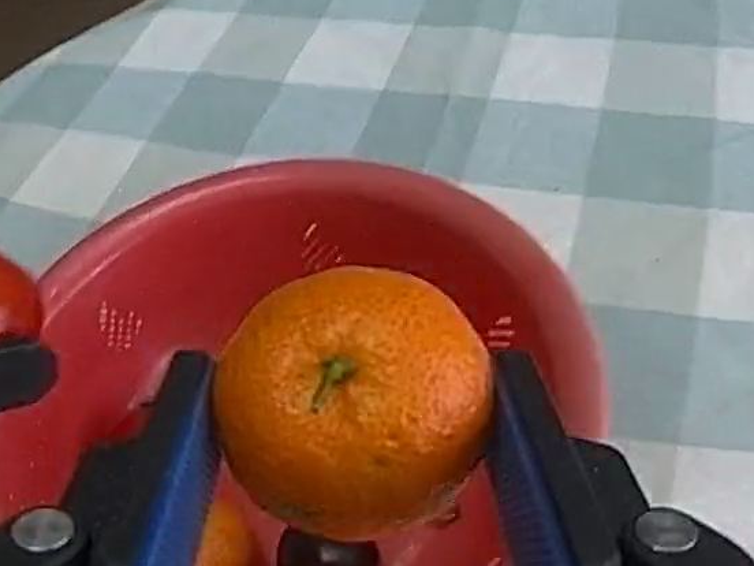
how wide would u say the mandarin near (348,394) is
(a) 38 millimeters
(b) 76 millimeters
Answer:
(a)
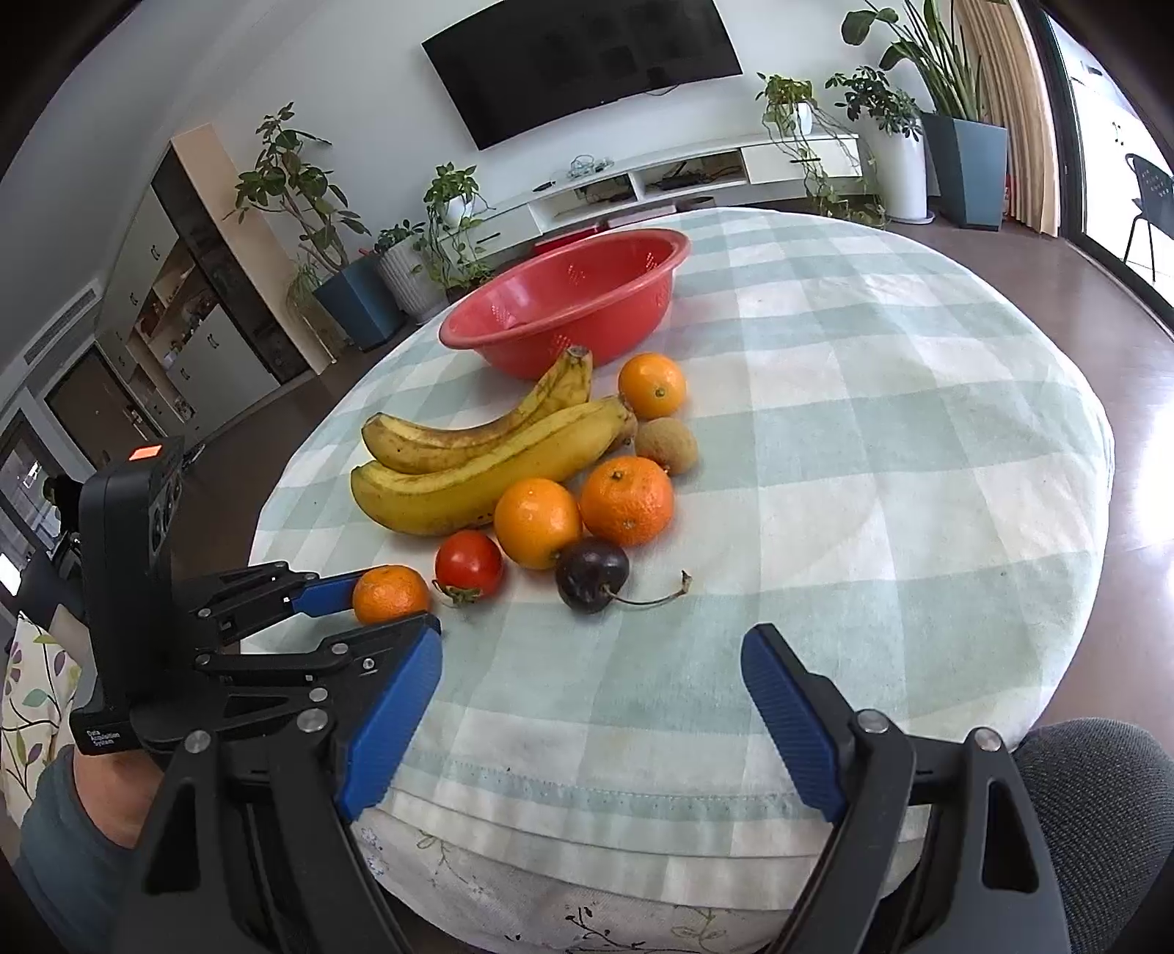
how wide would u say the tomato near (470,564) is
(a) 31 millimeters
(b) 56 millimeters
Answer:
(a)
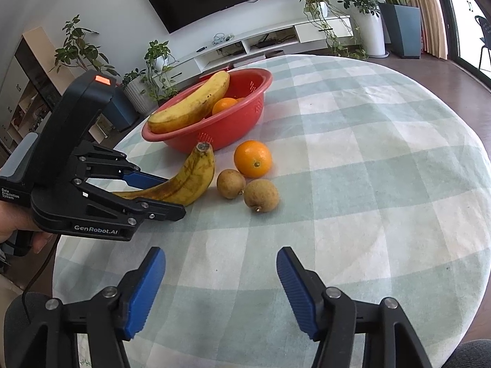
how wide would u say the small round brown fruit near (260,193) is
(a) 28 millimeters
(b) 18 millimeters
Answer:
(a)
